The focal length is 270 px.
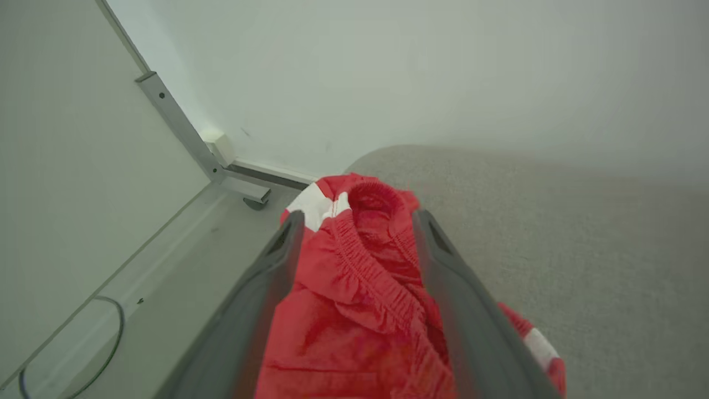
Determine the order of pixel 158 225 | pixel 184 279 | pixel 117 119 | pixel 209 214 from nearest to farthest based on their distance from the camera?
pixel 117 119 < pixel 184 279 < pixel 158 225 < pixel 209 214

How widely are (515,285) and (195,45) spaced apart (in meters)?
0.70

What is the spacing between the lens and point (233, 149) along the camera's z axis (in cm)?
75.8

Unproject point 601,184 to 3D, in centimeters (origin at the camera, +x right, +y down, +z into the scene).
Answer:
(24.0, -2.7, 25.2)

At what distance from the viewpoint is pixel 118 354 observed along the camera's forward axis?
0.53 meters

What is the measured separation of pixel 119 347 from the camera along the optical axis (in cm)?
53.7

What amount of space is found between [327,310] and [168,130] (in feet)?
2.30

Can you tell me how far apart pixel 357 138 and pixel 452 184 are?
0.30 meters

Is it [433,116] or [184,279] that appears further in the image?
[184,279]

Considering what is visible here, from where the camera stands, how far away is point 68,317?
54.1cm

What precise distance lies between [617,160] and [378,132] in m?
0.36

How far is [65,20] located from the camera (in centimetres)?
42.4

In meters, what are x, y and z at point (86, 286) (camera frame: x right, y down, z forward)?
(-0.611, 0.170, 0.583)

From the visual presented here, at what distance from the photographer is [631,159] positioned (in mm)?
346

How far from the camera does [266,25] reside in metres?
0.45

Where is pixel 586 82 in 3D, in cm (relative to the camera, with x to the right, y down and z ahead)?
(28.4, -15.8, 31.4)

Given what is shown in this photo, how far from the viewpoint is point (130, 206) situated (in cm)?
62.7

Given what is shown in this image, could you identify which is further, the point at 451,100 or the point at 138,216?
the point at 138,216

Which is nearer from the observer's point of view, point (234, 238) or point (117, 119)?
point (117, 119)

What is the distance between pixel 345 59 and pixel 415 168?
0.25m

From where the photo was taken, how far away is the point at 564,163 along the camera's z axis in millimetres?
391

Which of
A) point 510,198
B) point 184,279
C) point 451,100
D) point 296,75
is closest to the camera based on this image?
point 510,198

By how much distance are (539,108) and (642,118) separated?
0.12 metres
